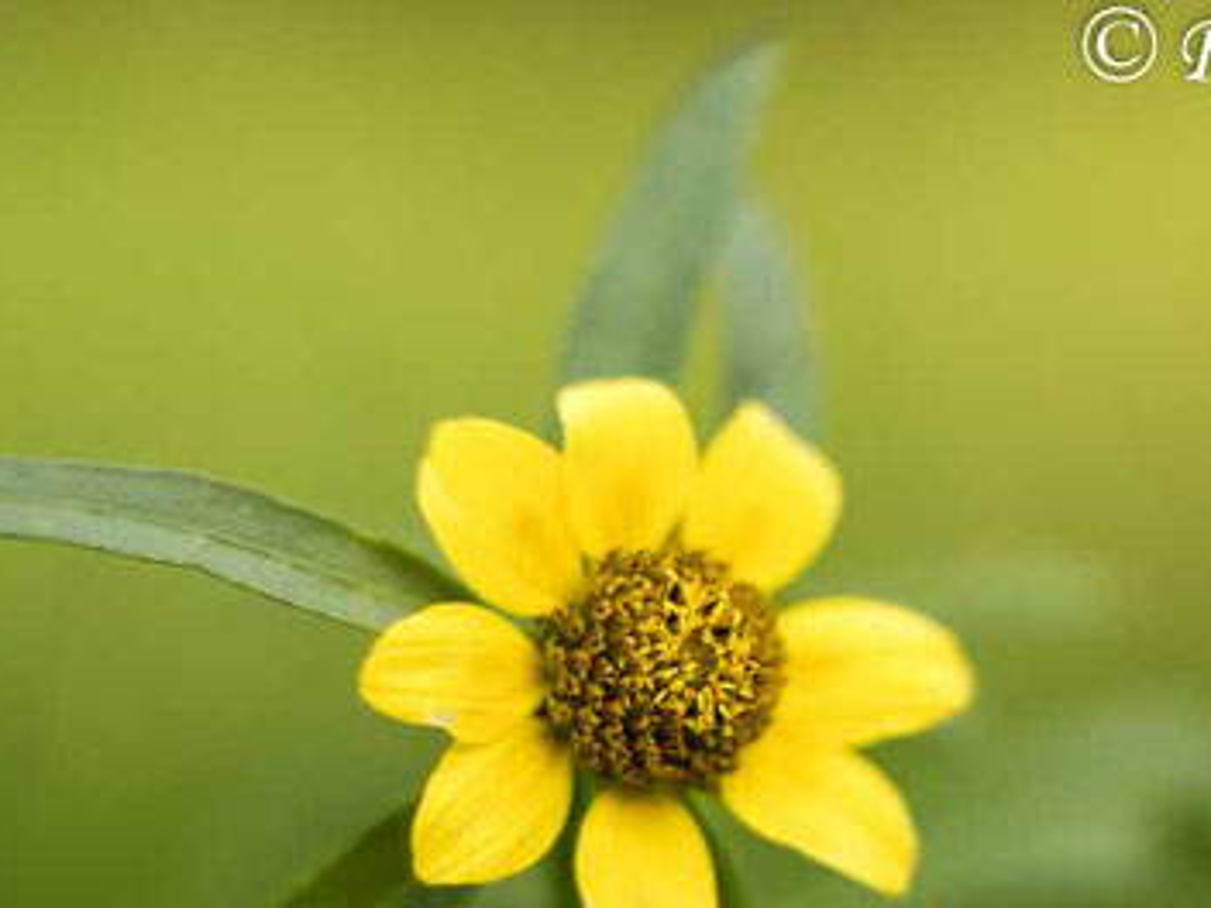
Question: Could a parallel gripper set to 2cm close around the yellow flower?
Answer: no

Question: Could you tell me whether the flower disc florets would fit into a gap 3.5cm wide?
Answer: yes

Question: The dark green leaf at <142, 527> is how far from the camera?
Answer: about 17.5cm

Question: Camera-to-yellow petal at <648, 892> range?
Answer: about 18.2cm

